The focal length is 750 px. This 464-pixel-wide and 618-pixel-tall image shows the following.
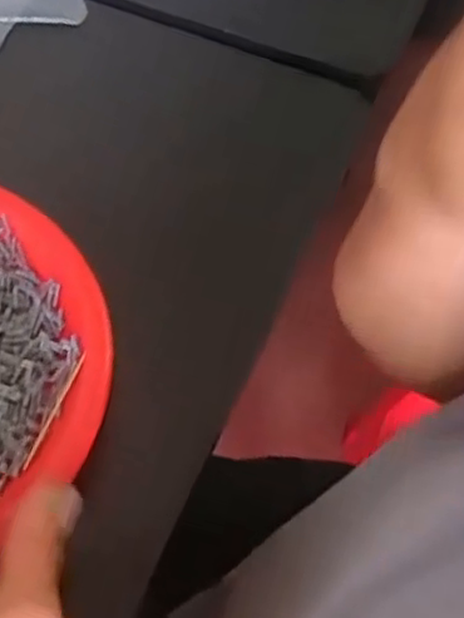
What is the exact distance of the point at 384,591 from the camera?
0.28 metres

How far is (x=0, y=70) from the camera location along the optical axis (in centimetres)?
50.3

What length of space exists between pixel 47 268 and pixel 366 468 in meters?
0.19

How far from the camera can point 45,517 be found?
0.27 m

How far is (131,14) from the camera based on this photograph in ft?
1.85

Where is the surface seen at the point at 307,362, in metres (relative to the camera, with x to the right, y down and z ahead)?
(0.117, 0.083, 1.237)

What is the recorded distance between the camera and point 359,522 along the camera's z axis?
13.25 inches

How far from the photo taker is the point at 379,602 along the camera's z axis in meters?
0.27

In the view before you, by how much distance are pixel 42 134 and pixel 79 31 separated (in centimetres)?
10.4

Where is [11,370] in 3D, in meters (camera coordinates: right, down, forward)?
(-0.104, 0.029, 0.347)

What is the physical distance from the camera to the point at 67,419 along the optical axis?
33.5 cm

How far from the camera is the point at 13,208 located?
392 millimetres

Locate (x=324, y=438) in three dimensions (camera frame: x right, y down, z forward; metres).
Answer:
(0.145, 0.207, 1.277)

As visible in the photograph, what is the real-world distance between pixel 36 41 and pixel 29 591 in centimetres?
41.5

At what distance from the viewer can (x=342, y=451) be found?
128.0 centimetres
